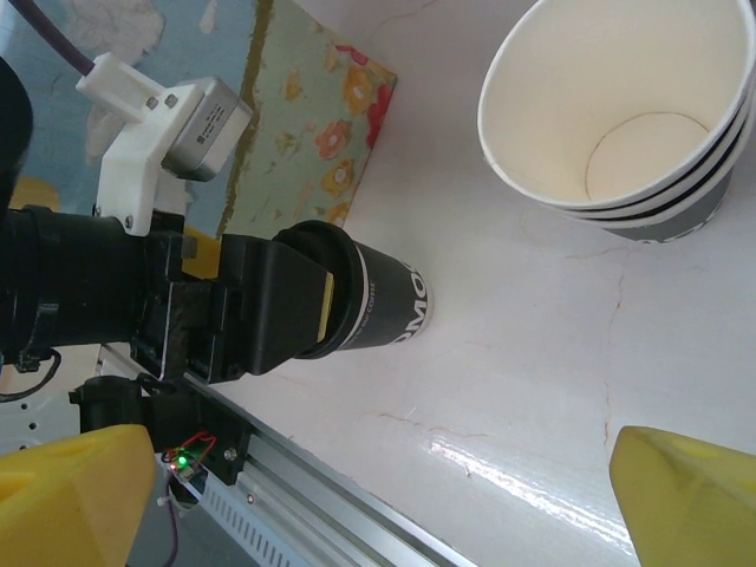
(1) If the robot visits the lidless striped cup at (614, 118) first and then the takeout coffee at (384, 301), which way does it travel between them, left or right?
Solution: Left
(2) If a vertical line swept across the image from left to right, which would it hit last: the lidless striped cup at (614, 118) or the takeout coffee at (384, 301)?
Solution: The lidless striped cup
